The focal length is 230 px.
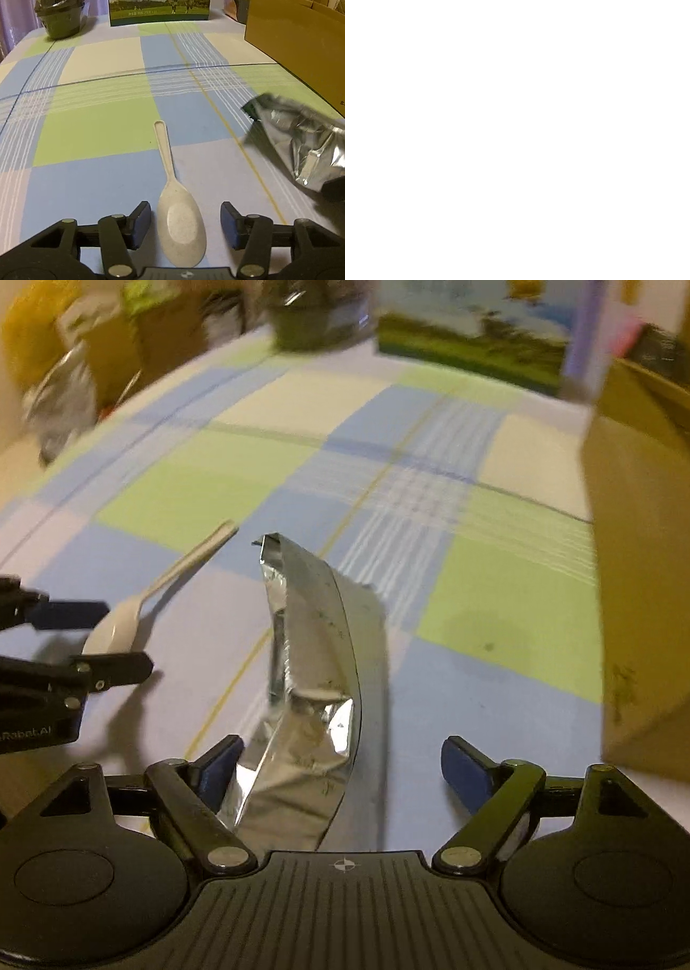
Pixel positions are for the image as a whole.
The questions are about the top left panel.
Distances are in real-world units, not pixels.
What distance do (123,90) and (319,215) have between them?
28.0cm

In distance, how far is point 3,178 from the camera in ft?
0.635

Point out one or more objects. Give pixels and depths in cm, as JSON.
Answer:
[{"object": "checked tablecloth", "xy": [94, 129], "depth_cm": 24.9}, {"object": "pale plastic spoon", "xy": [180, 216], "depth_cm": 15.3}]

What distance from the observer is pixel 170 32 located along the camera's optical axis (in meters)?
0.491

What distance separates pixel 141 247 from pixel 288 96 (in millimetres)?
293

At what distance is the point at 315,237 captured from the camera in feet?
0.244

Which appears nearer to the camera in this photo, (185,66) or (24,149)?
(24,149)

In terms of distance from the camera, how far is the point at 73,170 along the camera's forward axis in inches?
8.08

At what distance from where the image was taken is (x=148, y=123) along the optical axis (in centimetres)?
25.7

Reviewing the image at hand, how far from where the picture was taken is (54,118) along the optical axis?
0.265 meters

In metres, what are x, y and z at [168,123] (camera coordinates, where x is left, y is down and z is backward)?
(0.004, -0.018, -0.256)

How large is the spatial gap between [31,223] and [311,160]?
24.4cm

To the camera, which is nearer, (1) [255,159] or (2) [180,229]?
(2) [180,229]

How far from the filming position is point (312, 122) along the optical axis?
0.523 feet

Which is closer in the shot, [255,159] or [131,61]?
[255,159]

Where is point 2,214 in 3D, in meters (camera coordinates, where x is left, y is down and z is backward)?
(0.163, 0.067, -0.163)

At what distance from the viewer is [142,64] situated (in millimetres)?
367

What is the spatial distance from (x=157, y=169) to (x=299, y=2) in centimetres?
53.3
